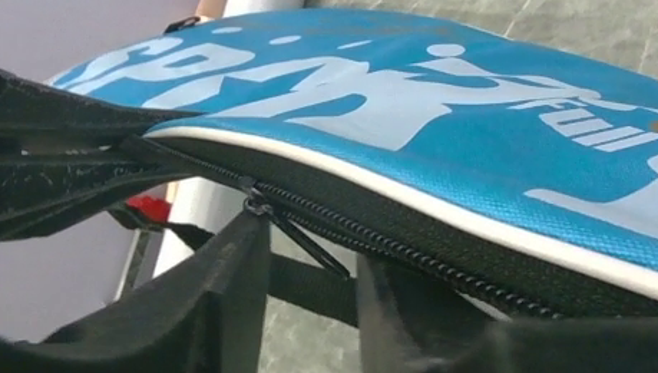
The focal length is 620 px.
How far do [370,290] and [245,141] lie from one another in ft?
0.200

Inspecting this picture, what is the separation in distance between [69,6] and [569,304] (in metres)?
0.634

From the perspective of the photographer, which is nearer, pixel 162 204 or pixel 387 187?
pixel 387 187

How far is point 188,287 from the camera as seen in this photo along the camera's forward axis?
94 millimetres

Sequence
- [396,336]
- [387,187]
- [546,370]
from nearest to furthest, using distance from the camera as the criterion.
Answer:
[546,370] < [396,336] < [387,187]

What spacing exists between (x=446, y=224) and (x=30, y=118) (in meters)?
0.130

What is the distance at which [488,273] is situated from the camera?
9.8cm

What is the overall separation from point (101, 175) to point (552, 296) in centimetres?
14.3

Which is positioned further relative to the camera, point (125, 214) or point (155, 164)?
point (125, 214)

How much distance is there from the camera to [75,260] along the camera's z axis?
27.17 inches

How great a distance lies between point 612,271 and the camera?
0.086m

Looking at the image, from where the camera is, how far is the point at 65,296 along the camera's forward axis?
693mm

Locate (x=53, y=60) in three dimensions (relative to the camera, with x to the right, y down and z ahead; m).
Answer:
(-0.278, -0.127, 0.620)

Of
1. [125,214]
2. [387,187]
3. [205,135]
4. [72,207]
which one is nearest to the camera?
[387,187]

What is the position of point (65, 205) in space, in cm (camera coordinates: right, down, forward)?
(-8.0, 0.6, 18.9)

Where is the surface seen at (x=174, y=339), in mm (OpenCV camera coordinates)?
(-17, 17, 71)

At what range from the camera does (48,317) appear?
0.688 m

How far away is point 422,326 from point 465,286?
0.087ft

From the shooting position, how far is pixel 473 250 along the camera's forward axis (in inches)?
3.92

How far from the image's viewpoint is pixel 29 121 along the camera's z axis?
0.580 feet

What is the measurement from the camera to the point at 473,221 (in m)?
0.099

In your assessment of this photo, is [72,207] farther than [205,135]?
Yes

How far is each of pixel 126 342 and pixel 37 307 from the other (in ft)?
2.248
